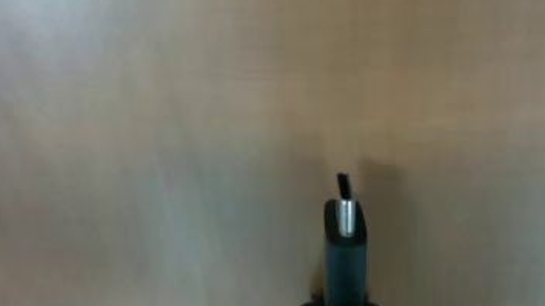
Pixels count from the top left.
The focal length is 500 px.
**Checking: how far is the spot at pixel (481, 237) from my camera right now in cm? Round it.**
8 centimeters

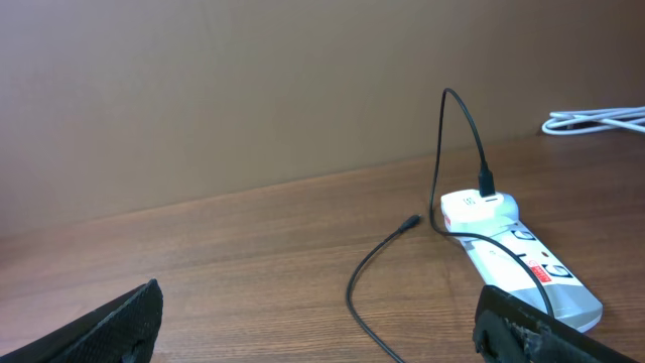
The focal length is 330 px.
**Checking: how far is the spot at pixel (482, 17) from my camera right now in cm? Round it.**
51 centimeters

